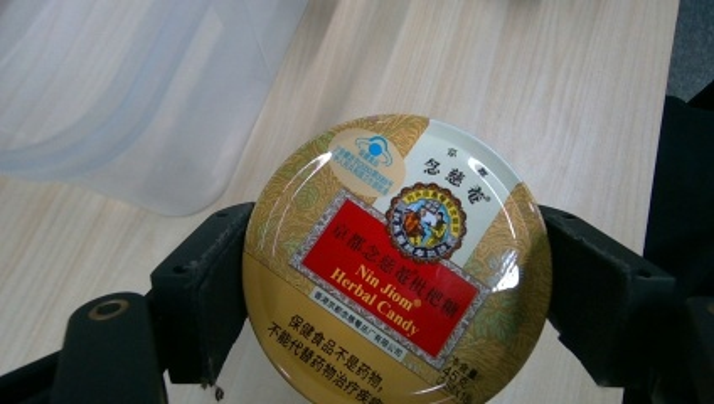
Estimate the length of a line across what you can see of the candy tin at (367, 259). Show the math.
Real size ≈ 6.8 cm
Opposite edges: (245, 259), (549, 259)
Size in the image = 549 - 245 = 304 px
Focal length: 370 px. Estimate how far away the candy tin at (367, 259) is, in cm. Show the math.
Distance from the camera = focal length * real size / size in the image = 370 * 6.8 / 304 = 8.3 cm
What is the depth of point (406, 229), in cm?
8.0
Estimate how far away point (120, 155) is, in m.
0.120
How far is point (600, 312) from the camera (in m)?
0.072
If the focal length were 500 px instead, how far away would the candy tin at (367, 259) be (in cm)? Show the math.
Distance from the camera = focal length * real size / size in the image = 500 * 6.8 / 304 = 11.2 cm
